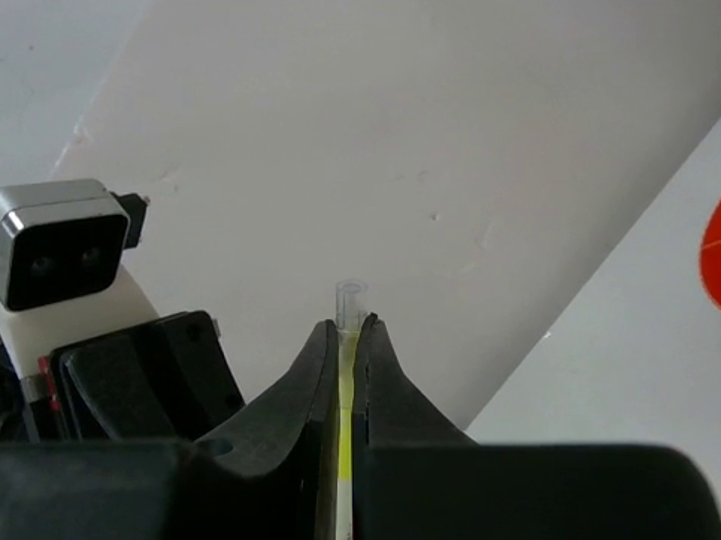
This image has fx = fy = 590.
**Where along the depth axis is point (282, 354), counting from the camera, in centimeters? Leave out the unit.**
70.8

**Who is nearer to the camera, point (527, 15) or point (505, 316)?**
point (527, 15)

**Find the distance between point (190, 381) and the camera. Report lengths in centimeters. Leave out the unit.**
22.4

